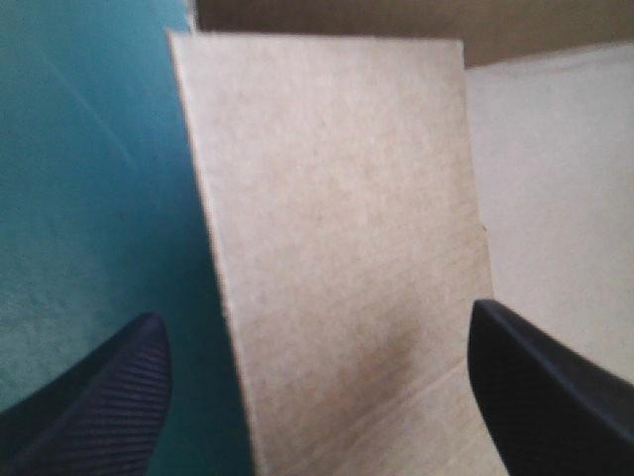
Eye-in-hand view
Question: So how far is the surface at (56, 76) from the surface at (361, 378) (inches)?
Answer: 6.6 inches

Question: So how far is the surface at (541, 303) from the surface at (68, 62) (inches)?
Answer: 9.2 inches

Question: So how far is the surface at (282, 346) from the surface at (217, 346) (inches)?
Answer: 4.7 inches

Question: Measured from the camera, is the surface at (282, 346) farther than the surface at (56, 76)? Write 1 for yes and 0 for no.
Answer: 0

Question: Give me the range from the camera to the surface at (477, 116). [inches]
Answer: 8.8 inches

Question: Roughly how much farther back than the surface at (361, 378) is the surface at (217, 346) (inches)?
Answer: 3.8 inches

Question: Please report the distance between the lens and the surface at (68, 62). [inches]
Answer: 7.8 inches

